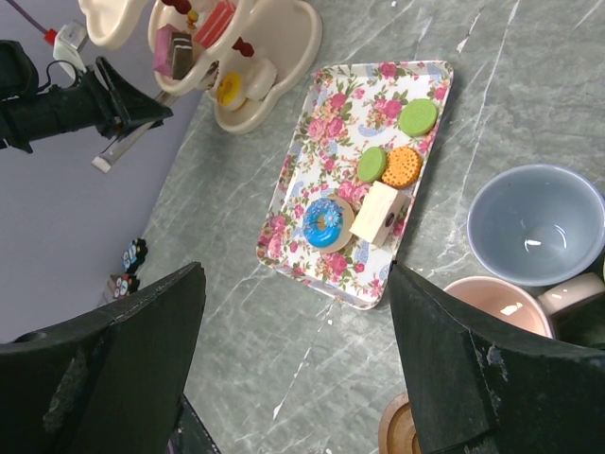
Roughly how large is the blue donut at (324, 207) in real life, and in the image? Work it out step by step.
True span ≈ 6.0 cm
Opposite edges: (323, 198), (323, 247)
Span in pixels = 247 - 198 = 49 px
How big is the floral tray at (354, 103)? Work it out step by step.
True span ≈ 29.7 cm
Opposite edges: (314, 288), (388, 62)
Span in pixels = sqrt((388 - 314)^2 + (288 - 62)^2) = 238 px
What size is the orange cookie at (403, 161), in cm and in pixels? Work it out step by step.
True span ≈ 4.8 cm
Opposite edges: (397, 187), (407, 146)
Span in pixels = sqrt((407 - 397)^2 + (187 - 146)^2) = 42 px
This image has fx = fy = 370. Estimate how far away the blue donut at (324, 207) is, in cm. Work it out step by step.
Distance = focal length * true span / span in pixels = 370 * 6.0 / 49 = 45.3 cm
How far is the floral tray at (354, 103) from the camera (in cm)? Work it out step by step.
Distance = focal length * true span / span in pixels = 370 * 29.7 / 238 = 46.2 cm
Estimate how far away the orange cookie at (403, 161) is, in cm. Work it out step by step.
Distance = focal length * true span / span in pixels = 370 * 4.8 / 42 = 42.3 cm
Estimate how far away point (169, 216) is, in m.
0.744
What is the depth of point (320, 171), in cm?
51.0
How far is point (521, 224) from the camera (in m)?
0.303
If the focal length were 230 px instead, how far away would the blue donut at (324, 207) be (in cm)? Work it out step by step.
Distance = focal length * true span / span in pixels = 230 * 6.0 / 49 = 28.2 cm
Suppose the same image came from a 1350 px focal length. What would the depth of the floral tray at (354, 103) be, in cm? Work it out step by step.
Distance = focal length * true span / span in pixels = 1350 * 29.7 / 238 = 168.5 cm
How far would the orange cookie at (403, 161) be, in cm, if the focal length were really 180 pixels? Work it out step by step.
Distance = focal length * true span / span in pixels = 180 * 4.8 / 42 = 20.6 cm
